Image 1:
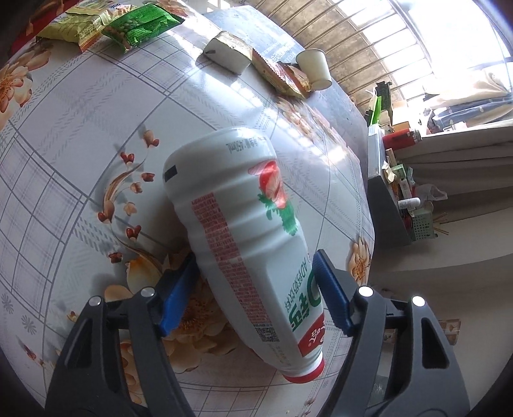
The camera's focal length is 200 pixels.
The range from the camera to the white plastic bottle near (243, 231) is 0.083 m.
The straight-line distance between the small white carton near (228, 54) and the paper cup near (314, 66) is 0.252 m.
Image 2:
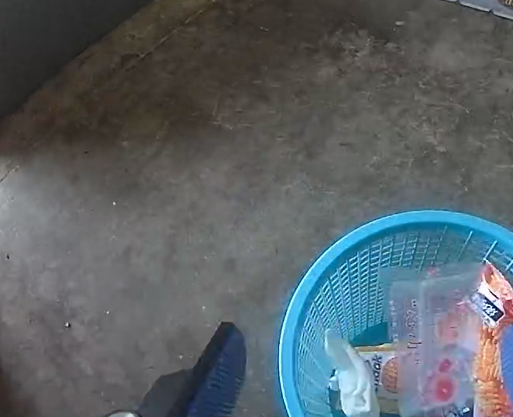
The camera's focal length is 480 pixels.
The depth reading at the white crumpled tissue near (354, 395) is 0.441 m.
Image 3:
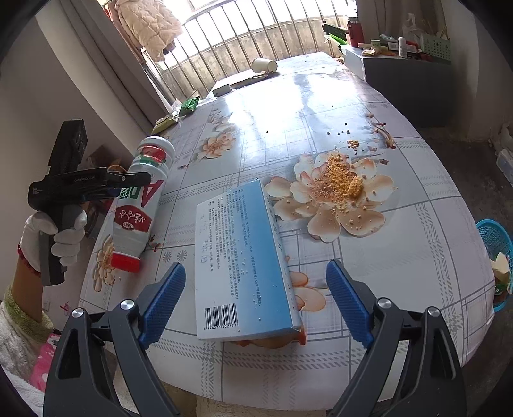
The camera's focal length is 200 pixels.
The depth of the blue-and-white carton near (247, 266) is 0.135 m.
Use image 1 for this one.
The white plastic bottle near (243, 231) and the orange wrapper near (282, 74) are 0.284 m apart.
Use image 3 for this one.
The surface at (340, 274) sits 0.094 m from the camera.
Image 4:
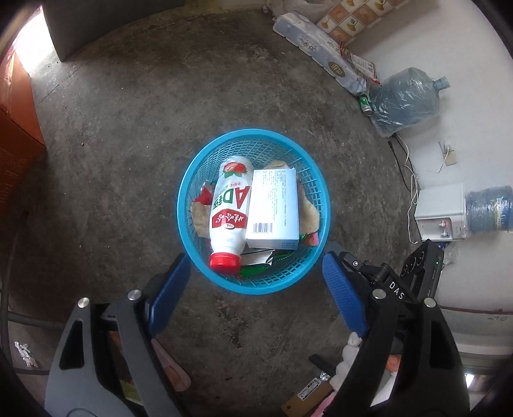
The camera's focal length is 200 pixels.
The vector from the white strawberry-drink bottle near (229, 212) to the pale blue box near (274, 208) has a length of 0.065 m.
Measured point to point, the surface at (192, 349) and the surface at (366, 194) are 0.828 m apart.
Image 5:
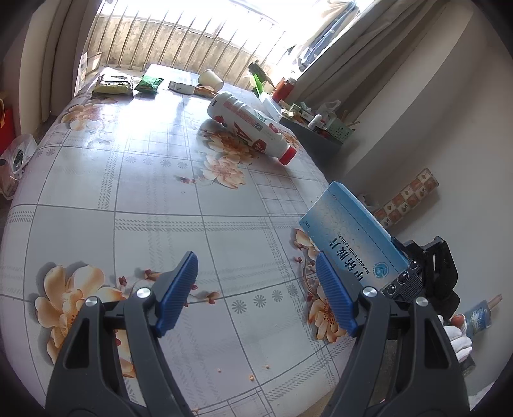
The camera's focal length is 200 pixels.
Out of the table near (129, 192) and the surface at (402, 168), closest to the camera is the table near (129, 192).
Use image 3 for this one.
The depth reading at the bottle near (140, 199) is 0.225 m.
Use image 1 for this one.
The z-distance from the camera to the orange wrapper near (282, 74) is 0.260 m.
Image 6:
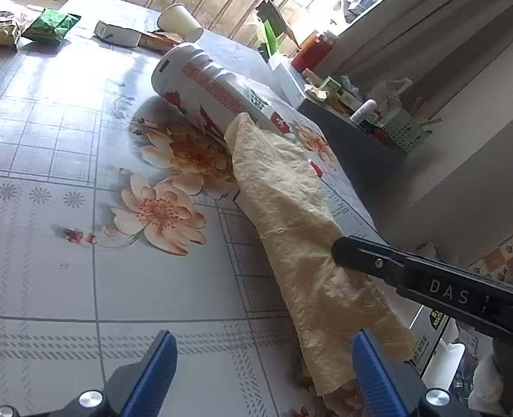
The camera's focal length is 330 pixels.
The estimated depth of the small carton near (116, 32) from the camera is 0.377 m.
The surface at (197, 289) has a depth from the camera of 0.207 m.
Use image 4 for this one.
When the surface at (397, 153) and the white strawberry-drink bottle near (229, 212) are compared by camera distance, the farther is the surface at (397, 153).
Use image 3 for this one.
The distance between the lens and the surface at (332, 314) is 0.121 m.
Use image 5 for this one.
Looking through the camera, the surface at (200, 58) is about 1.618 m away.
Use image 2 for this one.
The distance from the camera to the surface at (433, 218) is 0.390 m.
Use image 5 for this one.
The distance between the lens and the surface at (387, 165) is 1.404 m.
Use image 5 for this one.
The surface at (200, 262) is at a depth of 0.186 m.
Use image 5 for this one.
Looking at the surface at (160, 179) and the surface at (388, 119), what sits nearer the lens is the surface at (160, 179).
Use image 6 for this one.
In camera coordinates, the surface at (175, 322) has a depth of 0.181 m.
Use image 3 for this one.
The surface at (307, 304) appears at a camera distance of 0.133 m.
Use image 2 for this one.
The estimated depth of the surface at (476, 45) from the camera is 0.813 m.
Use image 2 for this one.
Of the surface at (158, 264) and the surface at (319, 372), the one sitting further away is the surface at (158, 264).
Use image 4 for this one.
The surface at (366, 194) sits 0.728 m from the camera.
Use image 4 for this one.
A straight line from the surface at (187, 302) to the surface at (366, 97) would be 1.090 m long.
